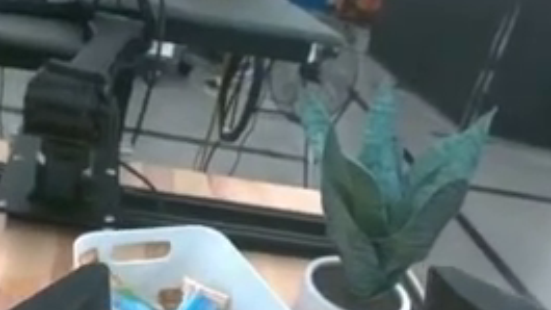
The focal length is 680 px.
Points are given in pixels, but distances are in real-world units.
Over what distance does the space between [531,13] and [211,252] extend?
3975mm

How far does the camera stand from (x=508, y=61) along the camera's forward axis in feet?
13.999

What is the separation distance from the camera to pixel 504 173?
4.233 meters

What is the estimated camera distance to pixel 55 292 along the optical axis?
0.296 feet

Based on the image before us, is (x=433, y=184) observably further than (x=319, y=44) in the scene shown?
No

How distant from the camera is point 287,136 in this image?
11.167 ft

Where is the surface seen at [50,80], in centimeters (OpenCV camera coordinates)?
(-21.7, -7.2, 63.7)

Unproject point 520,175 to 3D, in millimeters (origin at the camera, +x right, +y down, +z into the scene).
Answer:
(1470, 130, 4266)

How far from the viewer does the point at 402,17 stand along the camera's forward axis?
5.015 meters

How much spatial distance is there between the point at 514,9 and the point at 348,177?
154.65 inches

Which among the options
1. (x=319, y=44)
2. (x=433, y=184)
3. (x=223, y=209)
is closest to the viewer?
(x=433, y=184)

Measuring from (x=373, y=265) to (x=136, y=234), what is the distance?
0.657 ft

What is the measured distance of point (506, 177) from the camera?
4153mm

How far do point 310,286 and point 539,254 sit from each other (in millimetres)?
3000

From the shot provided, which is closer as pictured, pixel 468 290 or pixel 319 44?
pixel 468 290

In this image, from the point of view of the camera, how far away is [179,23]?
1.144 meters

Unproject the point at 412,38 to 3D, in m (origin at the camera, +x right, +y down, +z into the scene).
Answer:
(0.946, -0.813, 4.903)

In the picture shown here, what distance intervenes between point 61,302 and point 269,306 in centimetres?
46.7

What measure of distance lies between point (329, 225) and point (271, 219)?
264mm

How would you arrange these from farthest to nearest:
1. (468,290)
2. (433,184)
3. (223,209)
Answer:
1. (223,209)
2. (433,184)
3. (468,290)

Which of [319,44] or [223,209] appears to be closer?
[223,209]

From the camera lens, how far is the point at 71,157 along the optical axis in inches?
26.58

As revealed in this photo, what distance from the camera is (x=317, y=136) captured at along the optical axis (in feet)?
1.903
